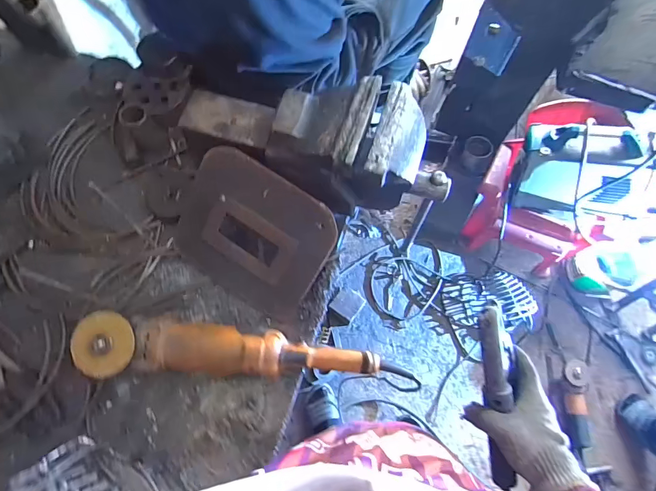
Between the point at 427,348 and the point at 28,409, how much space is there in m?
1.18

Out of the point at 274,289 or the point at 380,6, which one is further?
the point at 380,6

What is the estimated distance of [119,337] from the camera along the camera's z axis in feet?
1.55

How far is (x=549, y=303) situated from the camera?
1424mm

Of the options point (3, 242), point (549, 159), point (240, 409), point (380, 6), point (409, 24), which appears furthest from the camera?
point (549, 159)

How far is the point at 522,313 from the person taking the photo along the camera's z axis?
1.37 m

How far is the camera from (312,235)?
51.6 cm

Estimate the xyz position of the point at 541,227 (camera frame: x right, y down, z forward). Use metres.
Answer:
(0.734, -0.061, 1.306)

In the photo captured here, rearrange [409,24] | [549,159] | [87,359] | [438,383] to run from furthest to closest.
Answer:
[438,383] > [549,159] > [409,24] > [87,359]

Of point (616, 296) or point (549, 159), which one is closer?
point (549, 159)

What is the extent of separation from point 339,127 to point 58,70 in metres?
0.59

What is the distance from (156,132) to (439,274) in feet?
3.79

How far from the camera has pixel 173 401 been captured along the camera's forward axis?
53.3cm

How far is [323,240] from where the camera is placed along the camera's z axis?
515 mm

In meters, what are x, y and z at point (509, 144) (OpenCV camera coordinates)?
(0.651, -0.362, 1.364)

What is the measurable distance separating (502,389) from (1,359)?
26.60 inches

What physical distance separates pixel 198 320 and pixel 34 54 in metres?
0.59

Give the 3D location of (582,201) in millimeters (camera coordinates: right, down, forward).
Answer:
(800, -139, 1194)

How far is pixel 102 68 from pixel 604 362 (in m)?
1.70

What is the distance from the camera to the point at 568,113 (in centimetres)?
115.9

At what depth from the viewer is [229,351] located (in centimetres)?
48.9

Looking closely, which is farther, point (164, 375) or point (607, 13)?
point (607, 13)

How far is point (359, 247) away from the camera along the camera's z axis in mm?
1540
